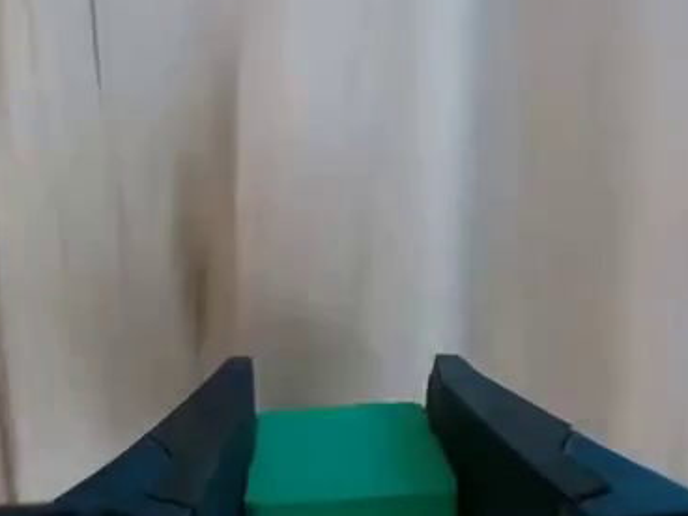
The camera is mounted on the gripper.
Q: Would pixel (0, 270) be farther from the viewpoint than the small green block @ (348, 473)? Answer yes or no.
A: Yes
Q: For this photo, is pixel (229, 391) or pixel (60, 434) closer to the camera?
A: Pixel (229, 391)
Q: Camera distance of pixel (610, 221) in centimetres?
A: Roughly 12.7 cm
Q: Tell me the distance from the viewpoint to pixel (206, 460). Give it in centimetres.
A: Roughly 6.7 cm
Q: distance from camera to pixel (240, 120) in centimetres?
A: Roughly 11.8 cm
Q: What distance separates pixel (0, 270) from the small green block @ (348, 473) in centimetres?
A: Roughly 8.0 cm
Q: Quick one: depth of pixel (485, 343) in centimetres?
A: Roughly 12.7 cm
